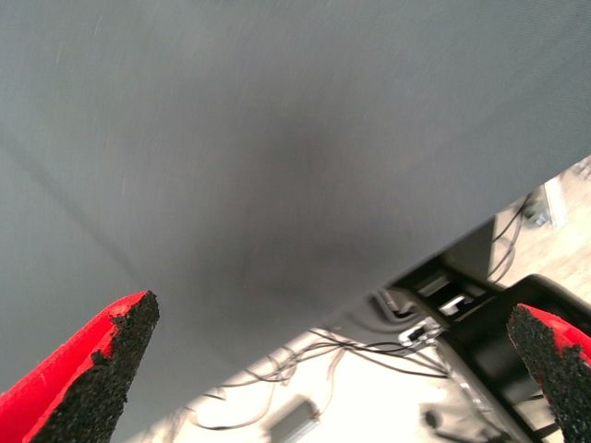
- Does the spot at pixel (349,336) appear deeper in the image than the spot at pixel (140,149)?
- Yes
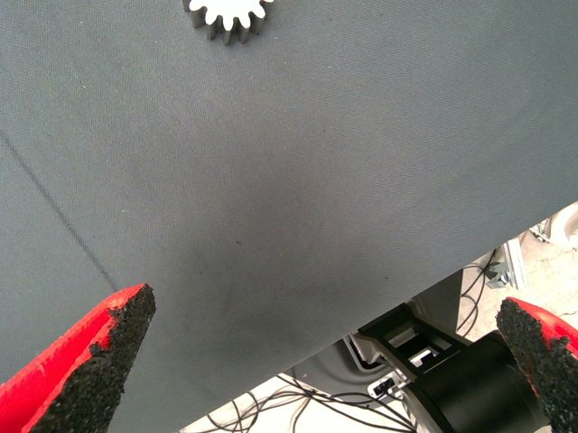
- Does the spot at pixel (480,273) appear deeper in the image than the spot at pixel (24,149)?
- Yes
